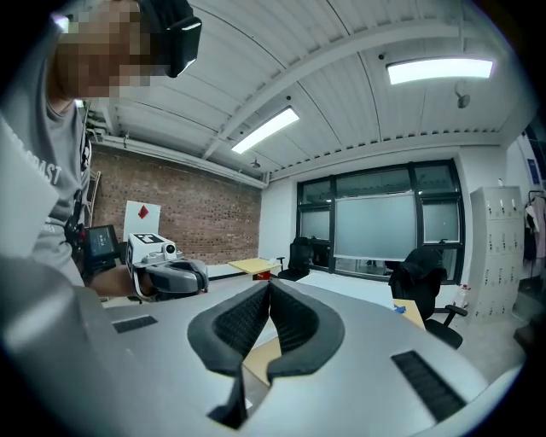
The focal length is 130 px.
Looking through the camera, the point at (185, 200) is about 2.31 metres away.
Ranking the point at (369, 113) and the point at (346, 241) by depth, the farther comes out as the point at (346, 241).
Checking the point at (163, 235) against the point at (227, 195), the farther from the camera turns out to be the point at (227, 195).
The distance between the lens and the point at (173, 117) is 1.36 metres.
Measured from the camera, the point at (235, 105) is 1.31 metres away.
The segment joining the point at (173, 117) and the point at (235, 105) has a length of 1.02 metres.
